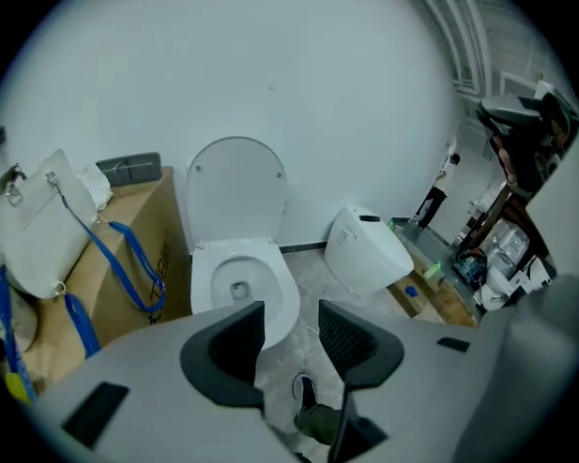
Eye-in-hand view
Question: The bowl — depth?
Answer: Maybe 68.1 centimetres.

